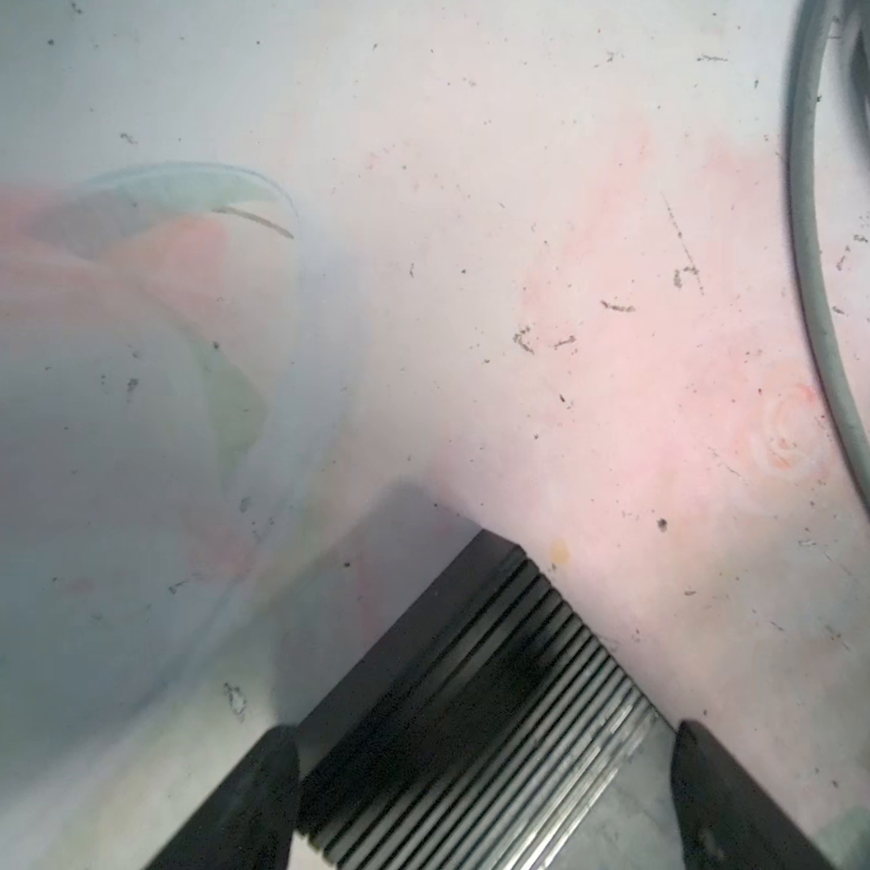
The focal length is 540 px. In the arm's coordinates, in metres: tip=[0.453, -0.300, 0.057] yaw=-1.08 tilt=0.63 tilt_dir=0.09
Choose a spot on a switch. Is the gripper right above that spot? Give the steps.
Switch: pixel (482, 701)
Going straight down, the gripper lands at: (454, 710)
Offset right in the image ≈ 0.006 m
Offset up in the image ≈ 0.000 m
Image right, in the arm's axes = (cos(yaw), sin(yaw)) = (cos(-1.08), sin(-1.08)) = (0.471, -0.882)
Image up, in the arm's axes = (-sin(yaw), cos(yaw)) = (0.882, 0.471)
Move = offset right × image right + offset up × image up = 0.006 × (0.471, -0.882) + 0.000 × (0.882, 0.471) = (0.003, -0.005) m
New position = tip + move = (0.453, -0.300) + (0.003, -0.005) = (0.456, -0.305) m
Length of the move = √(0.003² + (-0.005)²) = 0.006 m
Lined up (within 0.02 m)? 0.006 < 0.02, so yes
